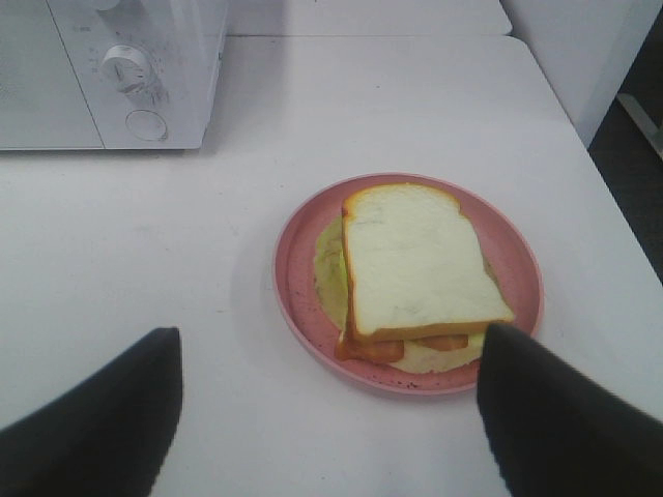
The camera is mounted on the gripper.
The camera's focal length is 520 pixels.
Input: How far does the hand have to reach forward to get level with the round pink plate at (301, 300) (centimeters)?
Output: That'd be 26.1 centimetres.
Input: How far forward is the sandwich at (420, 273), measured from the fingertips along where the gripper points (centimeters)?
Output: About 23.6 centimetres, forward only.
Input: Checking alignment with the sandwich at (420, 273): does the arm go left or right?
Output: For the sandwich at (420, 273), it's right.
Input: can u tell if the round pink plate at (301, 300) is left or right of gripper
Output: Pretty sure it's left.
